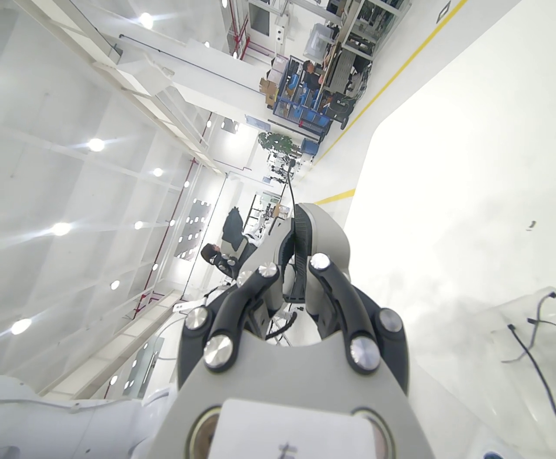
range to pixel (286, 122) (feet):
14
pixel (404, 147)-to-pixel (77, 294) depth gap (feet):
13
pixel (454, 41) vs pixel (483, 189) nearer:
pixel (483, 189)
pixel (333, 88) depth value (feet):
12
